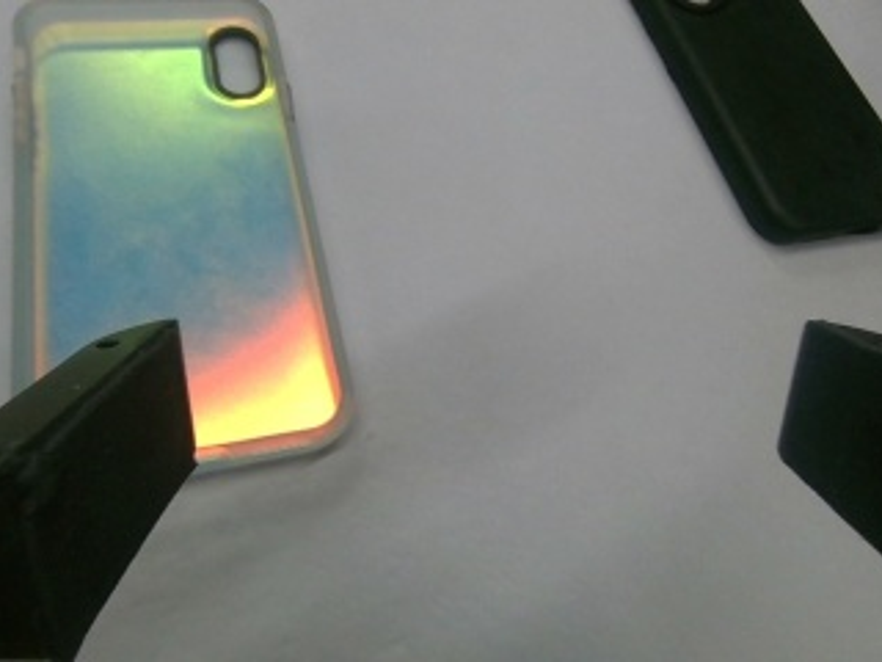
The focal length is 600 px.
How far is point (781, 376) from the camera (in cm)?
18.5
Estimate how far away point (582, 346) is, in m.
0.175
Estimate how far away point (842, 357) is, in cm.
8.2
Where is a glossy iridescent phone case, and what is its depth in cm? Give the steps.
Pixel: (166, 230)
Edges: (18, 234), (313, 230)
Size in the image = √((313 - 18)² + (234 - 230)²) = 295 px
Actual size ≈ 7.6 cm
Distance from the camera = focal length · actual size / size in the image = 600 · 7.6 / 295 = 15.5 cm
